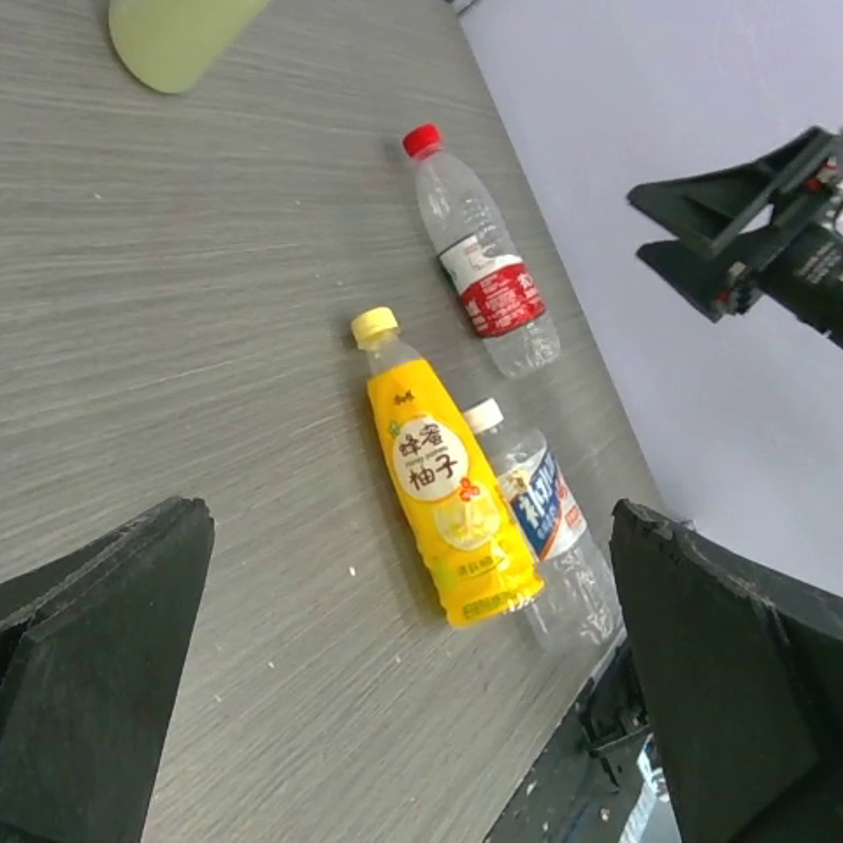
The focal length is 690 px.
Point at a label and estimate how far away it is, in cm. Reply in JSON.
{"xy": [497, 290], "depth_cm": 57.9}
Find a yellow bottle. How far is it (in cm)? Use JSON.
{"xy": [165, 39], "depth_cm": 38.4}
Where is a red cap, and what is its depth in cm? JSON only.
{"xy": [424, 139], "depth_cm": 58.6}
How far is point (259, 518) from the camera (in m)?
0.38
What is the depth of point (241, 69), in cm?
48.7
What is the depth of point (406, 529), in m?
0.46
